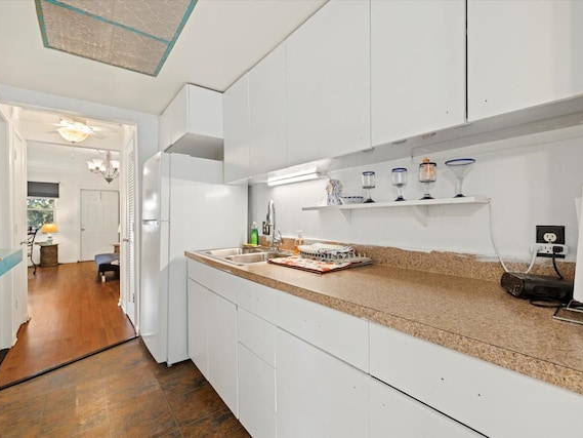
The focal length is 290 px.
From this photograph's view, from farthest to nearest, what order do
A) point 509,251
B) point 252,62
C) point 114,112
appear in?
point 114,112
point 252,62
point 509,251

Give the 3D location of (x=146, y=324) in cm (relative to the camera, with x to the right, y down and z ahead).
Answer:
(-131, 96, 262)

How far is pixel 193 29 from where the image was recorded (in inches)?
65.3

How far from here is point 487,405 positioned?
0.60m

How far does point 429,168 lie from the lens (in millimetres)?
1256

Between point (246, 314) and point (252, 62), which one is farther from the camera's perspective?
point (252, 62)

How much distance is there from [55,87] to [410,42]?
2748 millimetres

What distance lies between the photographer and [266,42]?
1.75 m

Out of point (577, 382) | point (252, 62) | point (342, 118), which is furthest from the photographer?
point (252, 62)

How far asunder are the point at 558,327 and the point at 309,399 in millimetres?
824

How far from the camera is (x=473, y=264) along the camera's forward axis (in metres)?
1.19

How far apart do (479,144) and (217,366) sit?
6.06 ft

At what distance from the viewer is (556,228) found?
0.98 metres

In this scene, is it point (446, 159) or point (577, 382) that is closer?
point (577, 382)

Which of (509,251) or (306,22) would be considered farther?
(306,22)

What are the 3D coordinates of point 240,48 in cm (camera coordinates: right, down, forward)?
(-32, -109, 183)

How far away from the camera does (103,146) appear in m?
4.14

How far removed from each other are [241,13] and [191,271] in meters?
1.73

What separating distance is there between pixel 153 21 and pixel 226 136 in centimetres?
89

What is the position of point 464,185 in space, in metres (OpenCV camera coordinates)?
(0.76, -0.15, 1.23)

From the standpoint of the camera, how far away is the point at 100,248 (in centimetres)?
820

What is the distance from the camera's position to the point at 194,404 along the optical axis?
71.6 inches

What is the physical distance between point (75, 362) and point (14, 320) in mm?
984
